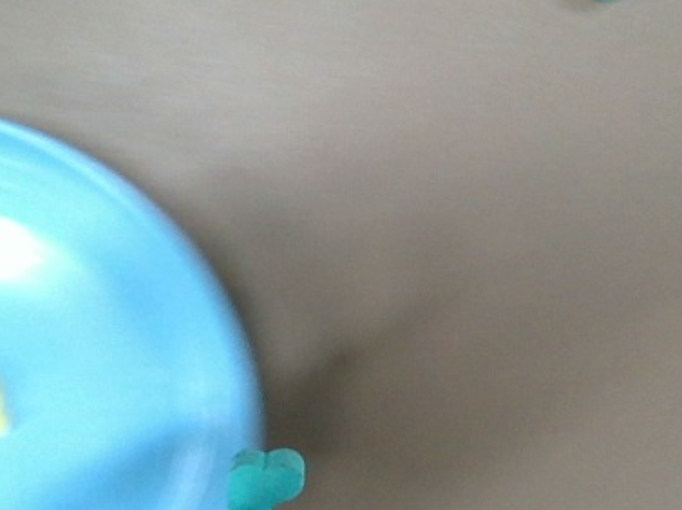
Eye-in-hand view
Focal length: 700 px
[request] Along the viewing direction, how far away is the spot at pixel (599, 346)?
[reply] approximately 248mm
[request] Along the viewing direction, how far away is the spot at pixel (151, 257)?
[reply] approximately 204mm
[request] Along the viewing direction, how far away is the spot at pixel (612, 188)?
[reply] approximately 242mm
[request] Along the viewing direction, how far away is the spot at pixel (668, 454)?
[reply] approximately 257mm
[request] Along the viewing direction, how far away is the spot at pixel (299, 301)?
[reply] approximately 231mm
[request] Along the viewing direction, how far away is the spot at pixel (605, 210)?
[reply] approximately 242mm
